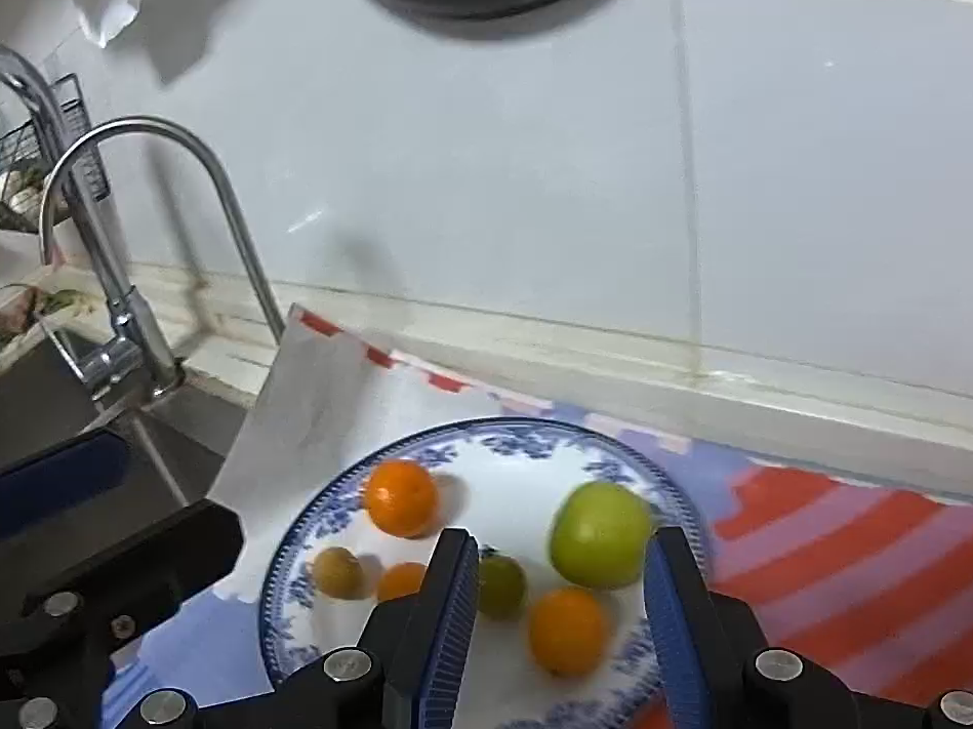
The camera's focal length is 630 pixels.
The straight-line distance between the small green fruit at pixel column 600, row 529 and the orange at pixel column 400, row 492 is 0.11 metres.
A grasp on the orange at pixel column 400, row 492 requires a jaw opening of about 0.04 metres.
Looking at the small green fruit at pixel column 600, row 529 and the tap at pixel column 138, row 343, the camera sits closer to the small green fruit.
